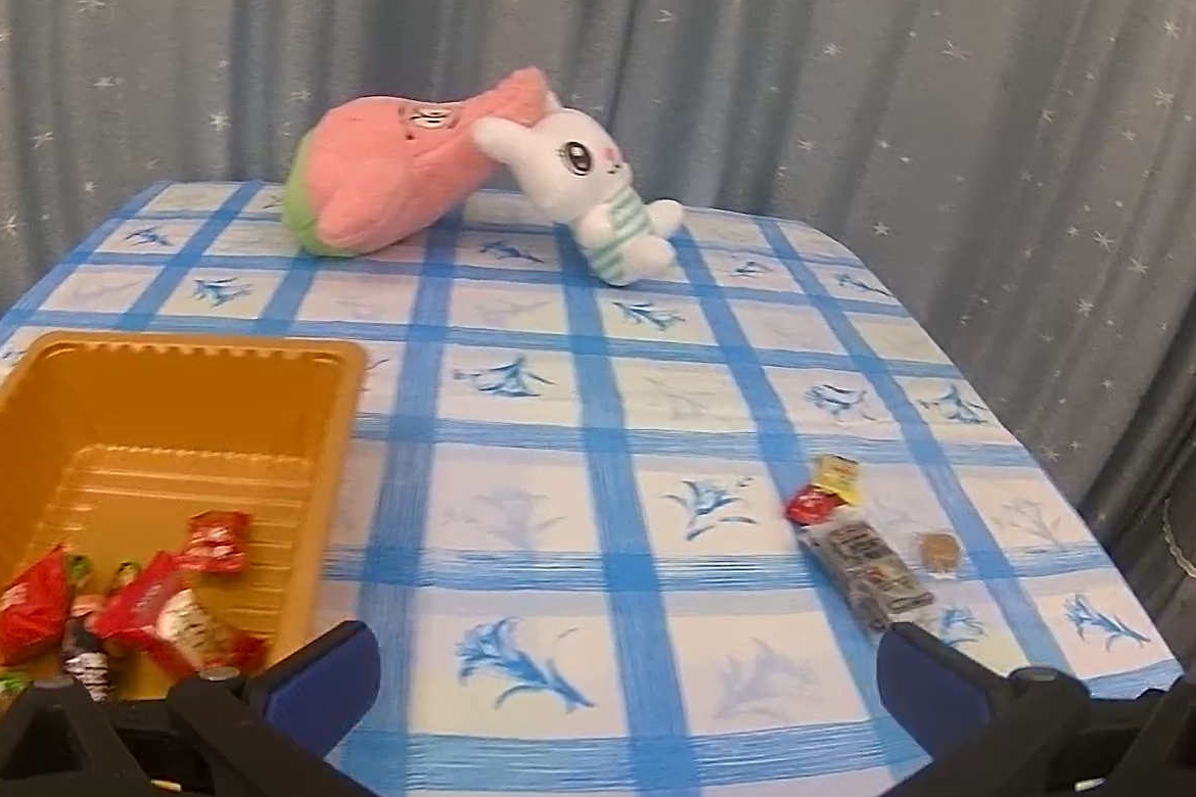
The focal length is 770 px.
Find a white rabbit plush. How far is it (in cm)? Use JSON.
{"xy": [567, 162], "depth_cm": 57.0}
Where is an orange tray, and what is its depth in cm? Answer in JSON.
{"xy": [113, 435], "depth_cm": 38.2}
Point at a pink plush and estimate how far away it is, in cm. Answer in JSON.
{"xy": [380, 168], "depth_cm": 55.5}
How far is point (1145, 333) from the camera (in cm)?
104.8
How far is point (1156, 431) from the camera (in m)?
1.228
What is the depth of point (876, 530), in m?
0.451
